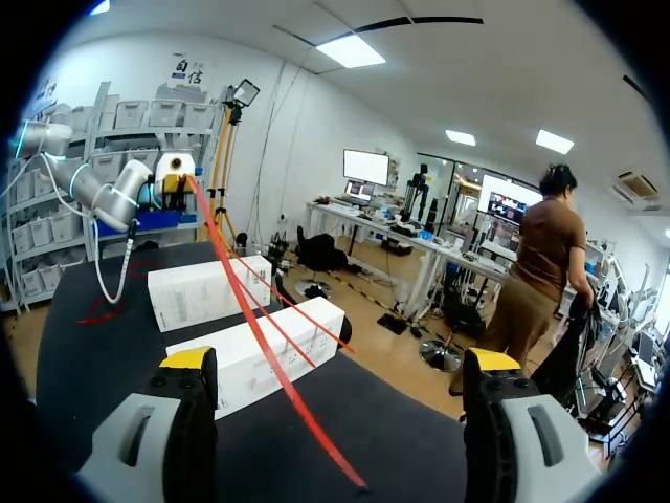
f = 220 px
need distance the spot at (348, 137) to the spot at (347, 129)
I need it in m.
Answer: 0.15
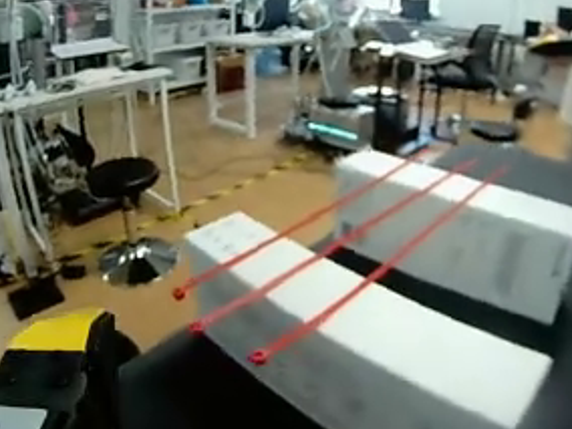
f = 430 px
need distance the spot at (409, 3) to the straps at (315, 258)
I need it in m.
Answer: 5.63
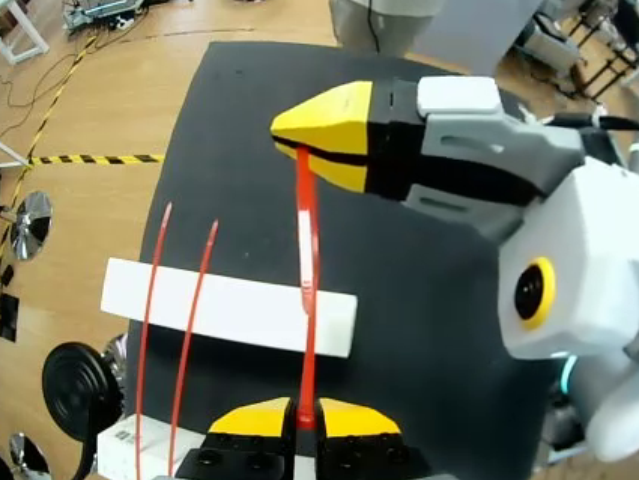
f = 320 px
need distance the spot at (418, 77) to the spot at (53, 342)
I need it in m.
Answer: 1.72
